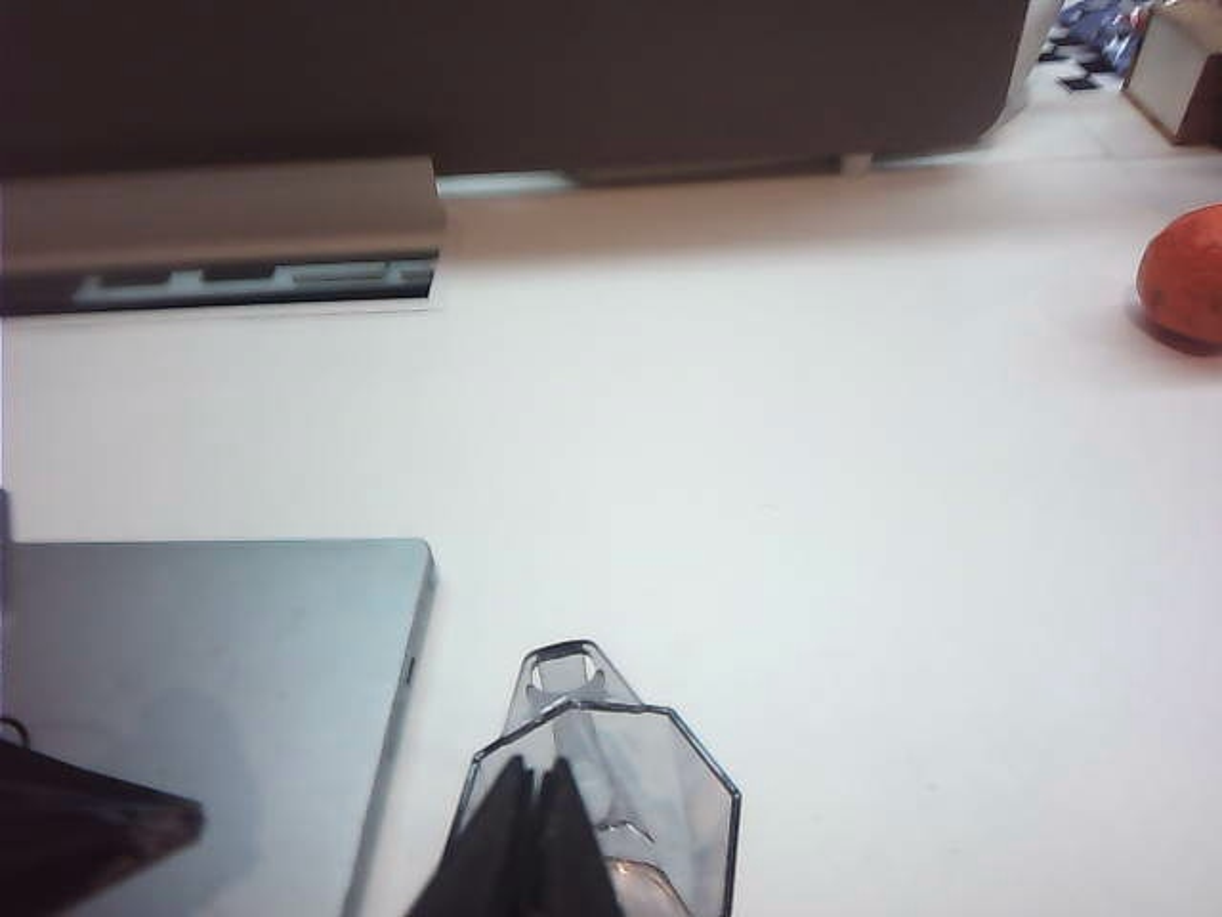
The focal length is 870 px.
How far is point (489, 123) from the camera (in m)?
0.635
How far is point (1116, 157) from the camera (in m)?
0.687
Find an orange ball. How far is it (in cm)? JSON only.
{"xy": [1180, 266], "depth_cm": 49.1}
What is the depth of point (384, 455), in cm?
48.6
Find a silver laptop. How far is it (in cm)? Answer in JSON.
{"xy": [231, 677], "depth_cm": 36.5}
